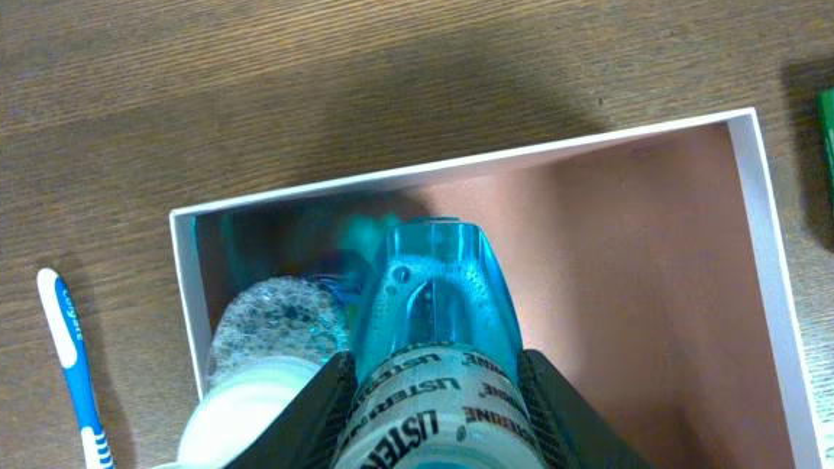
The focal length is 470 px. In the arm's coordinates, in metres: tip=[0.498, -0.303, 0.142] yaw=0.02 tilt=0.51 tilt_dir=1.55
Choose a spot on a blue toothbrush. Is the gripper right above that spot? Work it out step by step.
Blue toothbrush: at (54, 290)
Going straight down, the gripper lands at: (438, 375)
Gap right in the image ≈ -0.187 m
Gap up in the image ≈ 0.000 m
Image right, in the arm's axes = (cos(yaw), sin(yaw)) = (cos(0.02), sin(0.02)) = (1.000, 0.020)
Image up, in the arm's axes = (-sin(yaw), cos(yaw)) = (-0.020, 1.000)
Move = gap right * image right + gap up * image up = -0.187 * (1.000, 0.020) + 0.000 * (-0.020, 1.000) = (-0.187, -0.004) m
New position = tip + move = (0.498, -0.303) + (-0.187, -0.004) = (0.311, -0.307) m
Length of the move = sqrt((-0.187)^2 + (-0.004)^2) = 0.187 m
Lined up (within 0.02 m)? 0.187 >= 0.02, so no
